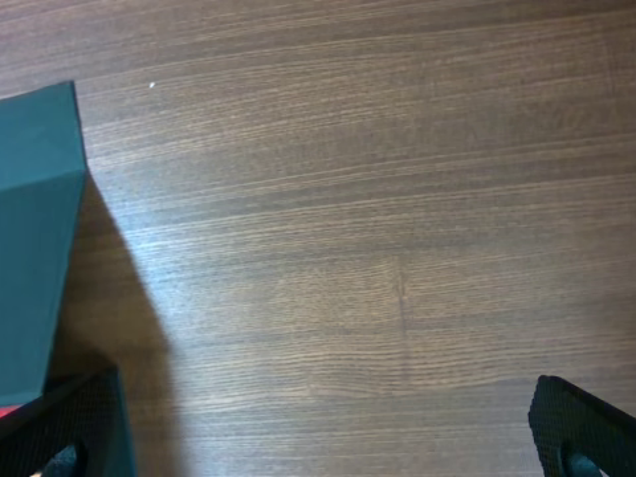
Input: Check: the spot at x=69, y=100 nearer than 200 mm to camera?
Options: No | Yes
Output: No
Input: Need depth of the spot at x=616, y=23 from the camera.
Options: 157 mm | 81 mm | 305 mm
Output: 305 mm
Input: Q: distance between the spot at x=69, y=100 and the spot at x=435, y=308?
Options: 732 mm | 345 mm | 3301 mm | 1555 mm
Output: 345 mm
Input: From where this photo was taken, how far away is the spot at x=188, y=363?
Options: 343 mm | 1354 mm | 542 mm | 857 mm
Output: 343 mm
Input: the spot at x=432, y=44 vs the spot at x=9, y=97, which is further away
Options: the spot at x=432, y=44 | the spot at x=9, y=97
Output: the spot at x=9, y=97
